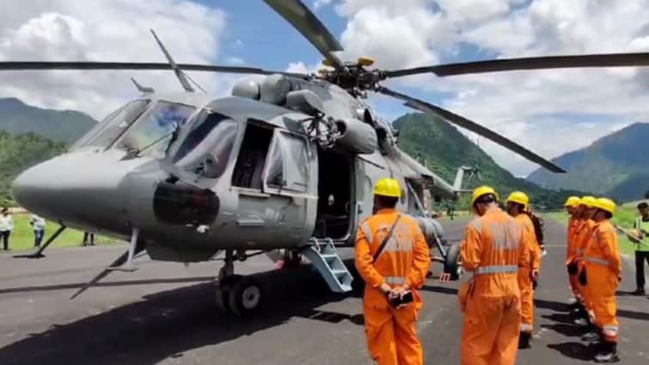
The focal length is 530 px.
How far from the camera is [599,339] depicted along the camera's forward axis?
6035 millimetres

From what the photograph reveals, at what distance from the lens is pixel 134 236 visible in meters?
5.72

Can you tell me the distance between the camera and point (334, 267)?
7.64 metres

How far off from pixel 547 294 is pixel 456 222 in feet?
127

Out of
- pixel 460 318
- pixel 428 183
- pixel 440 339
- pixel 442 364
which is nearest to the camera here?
pixel 442 364

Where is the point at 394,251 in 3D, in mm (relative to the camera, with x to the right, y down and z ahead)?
(569, 555, 4277)

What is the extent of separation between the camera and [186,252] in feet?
21.5

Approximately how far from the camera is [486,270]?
4320 mm

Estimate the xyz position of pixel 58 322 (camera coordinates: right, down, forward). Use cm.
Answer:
(-363, 191, 723)

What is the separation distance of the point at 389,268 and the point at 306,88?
5092mm

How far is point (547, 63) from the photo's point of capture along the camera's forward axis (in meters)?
7.04

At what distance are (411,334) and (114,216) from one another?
132 inches

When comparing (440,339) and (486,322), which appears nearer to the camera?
(486,322)

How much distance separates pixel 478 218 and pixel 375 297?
1100mm

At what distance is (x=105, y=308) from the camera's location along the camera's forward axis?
8.09 metres

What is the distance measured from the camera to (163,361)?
18.0ft

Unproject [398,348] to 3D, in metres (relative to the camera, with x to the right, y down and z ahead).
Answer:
(0.60, 1.35, 4.31)

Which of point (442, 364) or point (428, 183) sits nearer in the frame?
point (442, 364)

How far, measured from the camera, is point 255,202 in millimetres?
6711

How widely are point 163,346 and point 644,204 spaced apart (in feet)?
31.2

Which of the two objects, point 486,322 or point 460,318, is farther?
point 460,318

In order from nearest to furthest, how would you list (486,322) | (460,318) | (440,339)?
(486,322) → (440,339) → (460,318)

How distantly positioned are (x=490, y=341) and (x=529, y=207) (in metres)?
4.17
